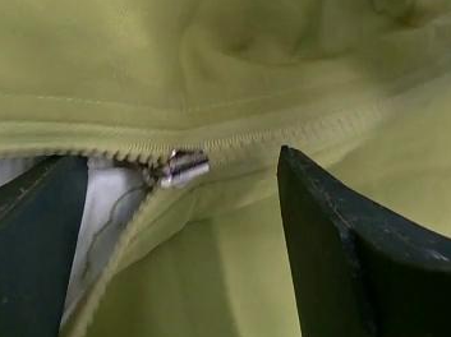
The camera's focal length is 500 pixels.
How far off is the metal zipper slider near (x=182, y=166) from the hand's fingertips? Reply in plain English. The gap between the jaw tips and the metal zipper slider near (x=182, y=166) is about 0.2 centimeters.
